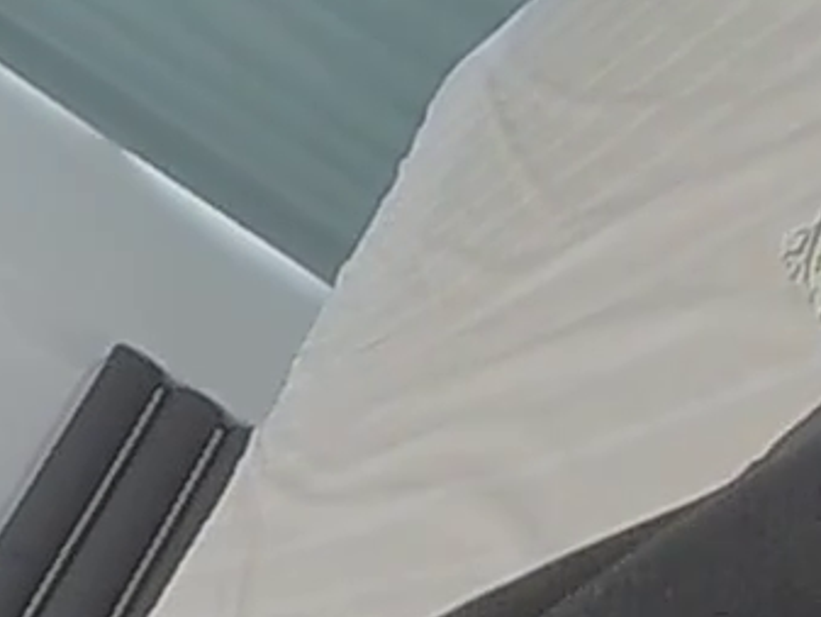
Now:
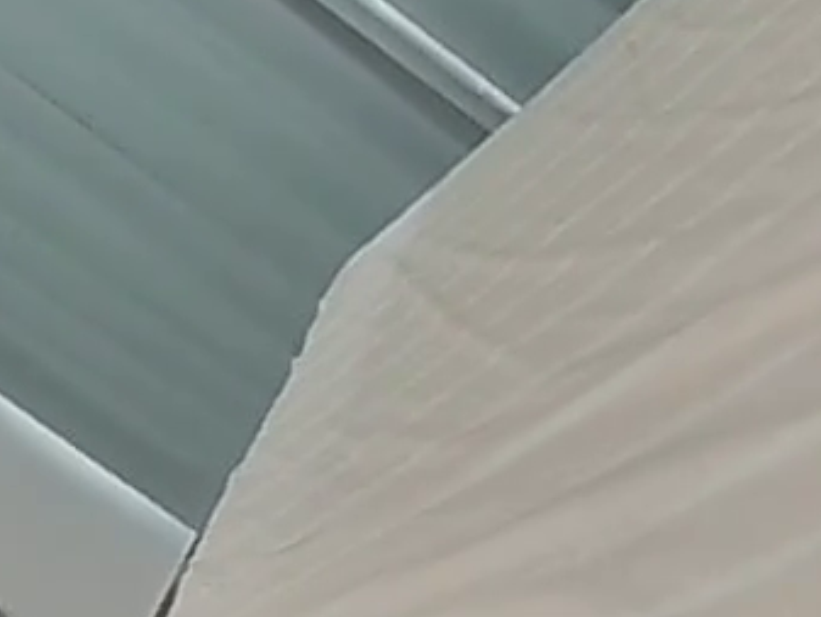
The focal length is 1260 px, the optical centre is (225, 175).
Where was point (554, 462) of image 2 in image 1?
[545, 303]
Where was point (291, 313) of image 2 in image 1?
[421, 100]
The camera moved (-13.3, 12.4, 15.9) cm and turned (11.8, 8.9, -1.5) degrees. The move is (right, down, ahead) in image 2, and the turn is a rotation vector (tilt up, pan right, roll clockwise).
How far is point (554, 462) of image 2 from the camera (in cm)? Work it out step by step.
Match in image 1: (545, 303)
Lens distortion: too large to triangulate
Estimated depth ≈ 88.3 cm
